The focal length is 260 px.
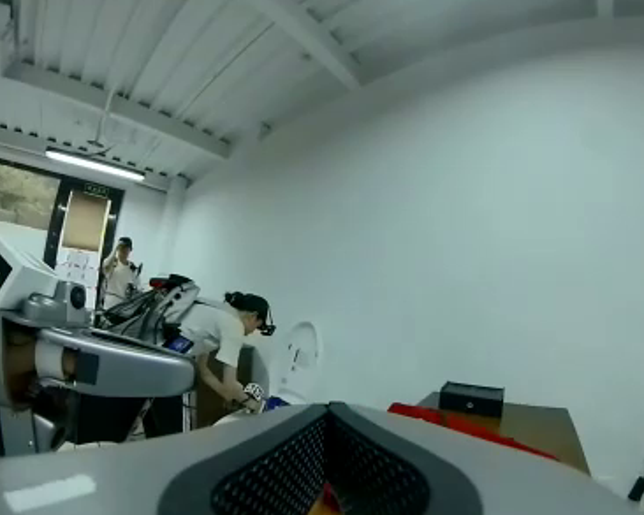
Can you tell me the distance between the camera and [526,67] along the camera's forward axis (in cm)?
105.7

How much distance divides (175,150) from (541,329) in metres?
3.906

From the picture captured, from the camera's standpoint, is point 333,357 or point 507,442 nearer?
point 507,442

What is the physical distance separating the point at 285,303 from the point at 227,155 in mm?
2090

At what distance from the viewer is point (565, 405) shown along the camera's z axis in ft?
2.354

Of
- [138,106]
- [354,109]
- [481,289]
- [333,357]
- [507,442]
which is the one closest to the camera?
[507,442]

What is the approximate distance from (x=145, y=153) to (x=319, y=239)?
3.027 meters

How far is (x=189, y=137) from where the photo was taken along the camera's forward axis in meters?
2.613

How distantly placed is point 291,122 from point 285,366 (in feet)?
6.691

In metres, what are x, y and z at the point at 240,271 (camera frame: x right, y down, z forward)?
(-0.714, 0.117, 2.267)

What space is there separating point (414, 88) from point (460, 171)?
70.6 centimetres

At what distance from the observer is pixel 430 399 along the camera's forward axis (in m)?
0.974

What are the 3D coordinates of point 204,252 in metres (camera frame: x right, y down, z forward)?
(-1.294, -0.070, 2.823)

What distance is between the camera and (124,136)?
2691 mm

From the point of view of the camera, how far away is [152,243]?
12.233ft

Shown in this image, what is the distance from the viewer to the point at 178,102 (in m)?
2.241

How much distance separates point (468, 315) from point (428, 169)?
784 millimetres

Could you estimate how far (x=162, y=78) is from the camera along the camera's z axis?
1.907m

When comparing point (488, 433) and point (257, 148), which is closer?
point (488, 433)

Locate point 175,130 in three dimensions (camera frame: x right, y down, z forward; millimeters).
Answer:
(-1539, -1349, 2499)

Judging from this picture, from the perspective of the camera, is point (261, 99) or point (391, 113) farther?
point (261, 99)

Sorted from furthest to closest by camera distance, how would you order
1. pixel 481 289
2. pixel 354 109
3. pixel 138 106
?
1. pixel 138 106
2. pixel 354 109
3. pixel 481 289

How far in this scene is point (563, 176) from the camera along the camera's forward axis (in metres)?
0.901
